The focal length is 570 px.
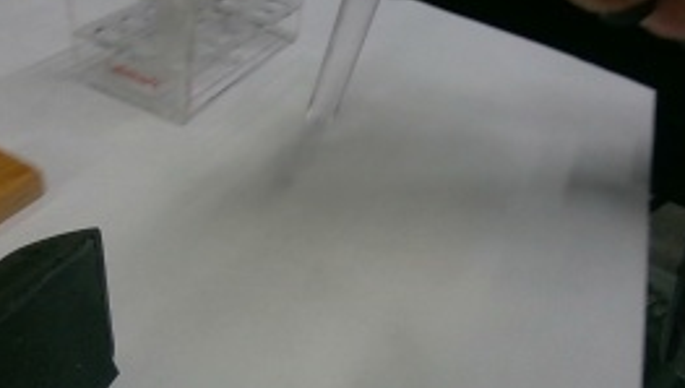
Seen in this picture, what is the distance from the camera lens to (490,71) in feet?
1.588

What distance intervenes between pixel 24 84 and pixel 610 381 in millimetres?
356

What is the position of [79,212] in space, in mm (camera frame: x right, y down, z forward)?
(-126, 9, 268)

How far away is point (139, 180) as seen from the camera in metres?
0.293

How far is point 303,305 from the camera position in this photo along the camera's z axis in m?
0.249

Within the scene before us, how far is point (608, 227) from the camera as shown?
1.120 ft

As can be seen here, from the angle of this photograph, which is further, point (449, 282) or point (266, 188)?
point (266, 188)

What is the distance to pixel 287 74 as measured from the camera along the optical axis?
1.353 feet

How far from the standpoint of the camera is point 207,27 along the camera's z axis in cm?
36.9

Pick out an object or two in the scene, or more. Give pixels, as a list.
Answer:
- tube (347, 40)

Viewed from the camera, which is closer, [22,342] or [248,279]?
[22,342]

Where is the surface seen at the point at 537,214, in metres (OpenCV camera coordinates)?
(0.116, 0.013, 0.338)

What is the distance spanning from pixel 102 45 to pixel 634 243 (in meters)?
0.335

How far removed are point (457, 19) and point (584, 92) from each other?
0.479ft

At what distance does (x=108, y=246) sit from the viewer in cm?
25.5

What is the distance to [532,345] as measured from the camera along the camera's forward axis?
0.258 m

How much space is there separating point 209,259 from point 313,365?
7.2 cm

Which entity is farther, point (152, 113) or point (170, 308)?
point (152, 113)
